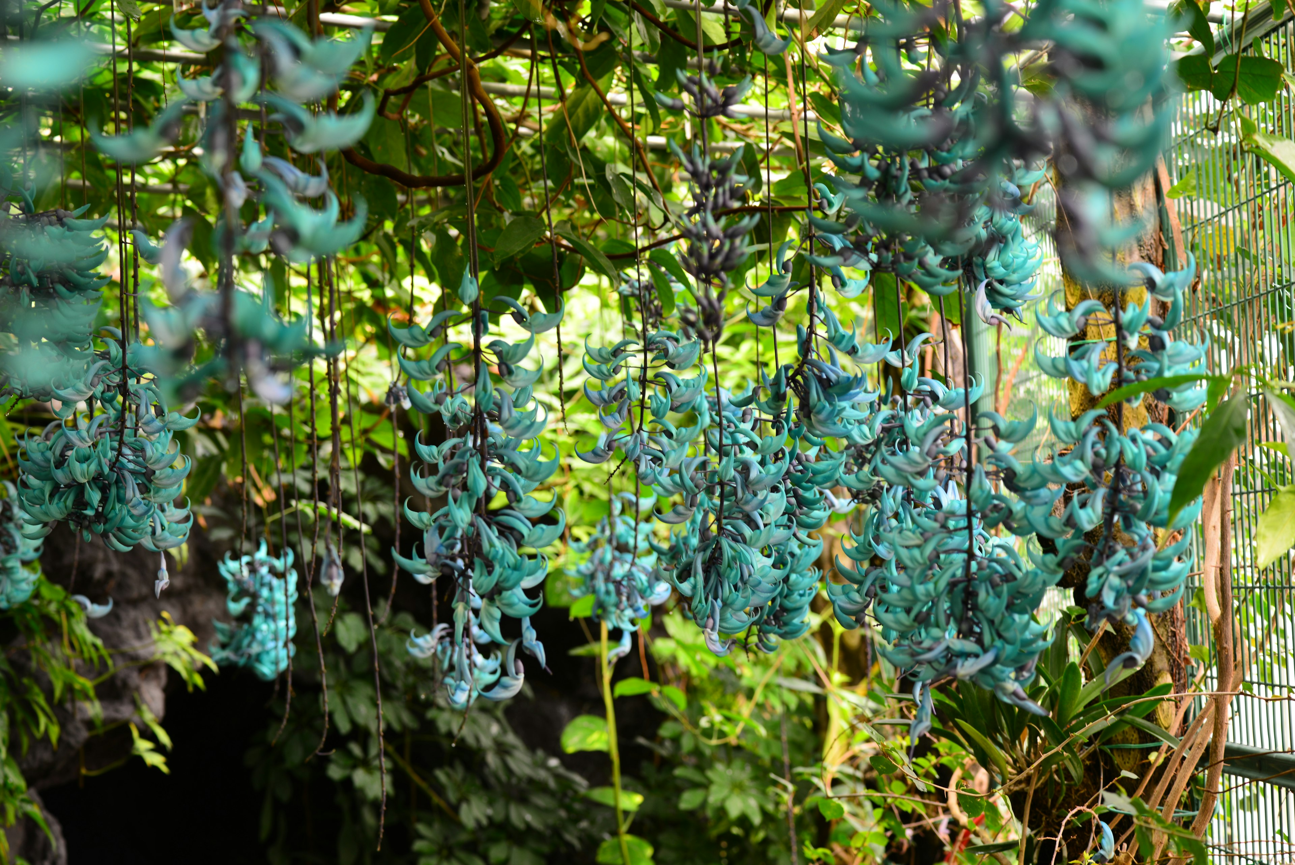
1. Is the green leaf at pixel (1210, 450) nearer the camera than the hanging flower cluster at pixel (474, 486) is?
Yep.
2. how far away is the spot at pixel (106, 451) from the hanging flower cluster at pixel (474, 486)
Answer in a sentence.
Between the hanging flower cluster at pixel (474, 486) and the spot at pixel (106, 451), the distance is 0.60 metres.
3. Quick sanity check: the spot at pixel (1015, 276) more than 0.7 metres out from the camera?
Yep.
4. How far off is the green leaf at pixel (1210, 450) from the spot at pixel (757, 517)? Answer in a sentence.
distance from the spot at pixel (757, 517) to the green leaf at pixel (1210, 450) is roughly 0.61 metres
